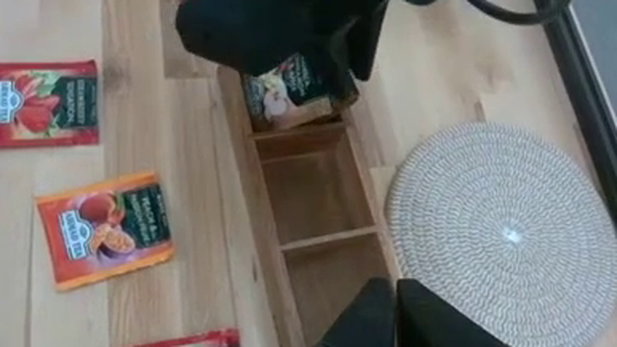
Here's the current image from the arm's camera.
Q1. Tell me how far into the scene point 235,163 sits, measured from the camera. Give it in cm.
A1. 38.3 cm

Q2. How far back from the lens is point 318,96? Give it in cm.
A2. 34.8 cm

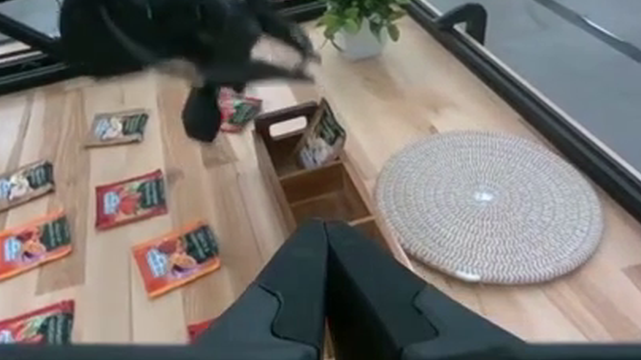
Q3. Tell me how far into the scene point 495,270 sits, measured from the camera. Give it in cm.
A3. 43.8 cm

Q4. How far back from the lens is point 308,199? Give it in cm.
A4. 50.7 cm

